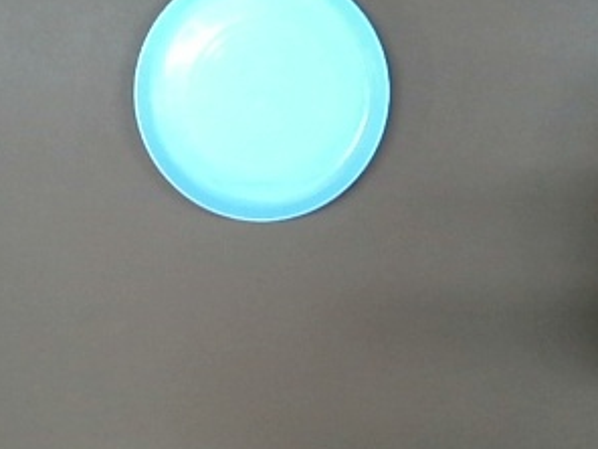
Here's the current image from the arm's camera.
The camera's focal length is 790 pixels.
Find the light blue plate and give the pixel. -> 263,92
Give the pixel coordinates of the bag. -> No bag in view, so I can't say.
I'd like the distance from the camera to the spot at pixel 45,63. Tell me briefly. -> The range from the camera to the spot at pixel 45,63 is 581 mm.
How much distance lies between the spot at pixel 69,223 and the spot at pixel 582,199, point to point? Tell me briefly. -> distance from the spot at pixel 69,223 to the spot at pixel 582,199 is roughly 391 mm
